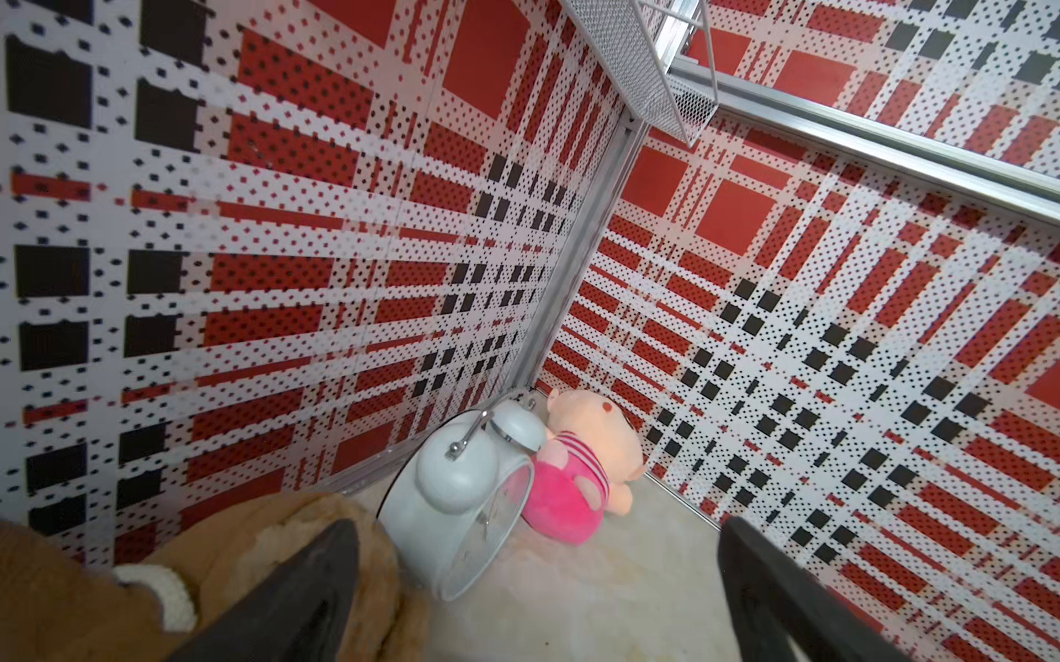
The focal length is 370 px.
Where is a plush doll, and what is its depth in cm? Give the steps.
Position in the image: (587, 460)
Endpoints: (572, 543), (605, 398)
Size in the image = √((605 − 572)² + (543 − 398)²) = 149 px
True size ≈ 14.6 cm
Depth = focal length × true size / size in the image = 370 × 14.6 / 149 = 36.3 cm
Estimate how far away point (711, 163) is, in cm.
47.7
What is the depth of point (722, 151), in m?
0.470
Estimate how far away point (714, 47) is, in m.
0.457
